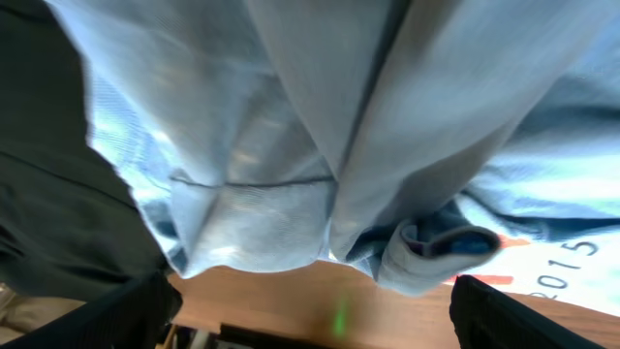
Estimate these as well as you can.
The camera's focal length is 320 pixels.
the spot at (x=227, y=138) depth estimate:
130 mm.
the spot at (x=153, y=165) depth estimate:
157 mm.
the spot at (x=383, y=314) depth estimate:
264 mm.
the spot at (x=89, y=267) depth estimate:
306 mm.
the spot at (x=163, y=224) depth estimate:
186 mm.
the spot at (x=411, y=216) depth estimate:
132 mm.
